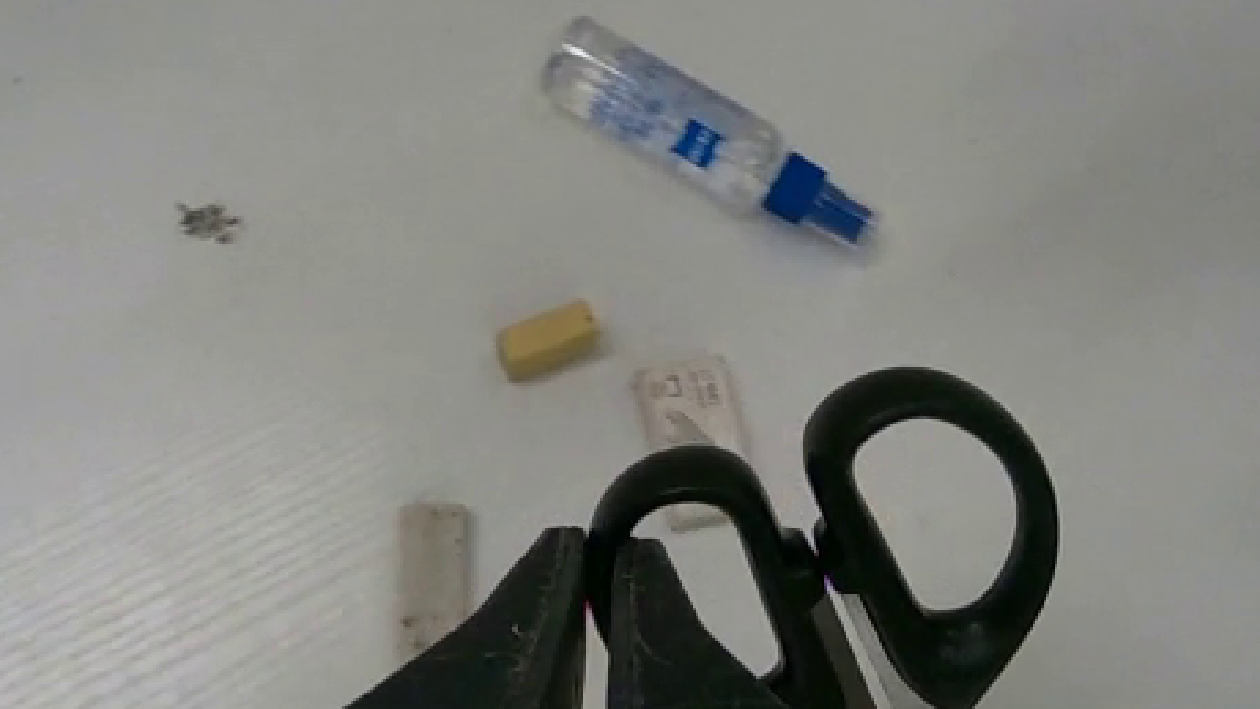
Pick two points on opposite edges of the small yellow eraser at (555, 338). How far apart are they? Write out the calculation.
Physical size ≈ 3.4 cm
Opposite edges: (500, 360), (597, 322)
Size in pixels = √((597 − 500)² + (360 − 322)²) = 104 px
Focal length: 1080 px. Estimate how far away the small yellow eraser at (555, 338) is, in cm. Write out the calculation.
Distance = focal length × physical size / size in pixels = 1080 × 3.4 / 104 = 35.3 cm
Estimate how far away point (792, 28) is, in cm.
42.1
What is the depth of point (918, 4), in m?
0.432
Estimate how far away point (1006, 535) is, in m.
0.377
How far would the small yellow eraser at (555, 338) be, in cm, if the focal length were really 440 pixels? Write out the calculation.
Distance = focal length × physical size / size in pixels = 440 × 3.4 / 104 = 14.4 cm
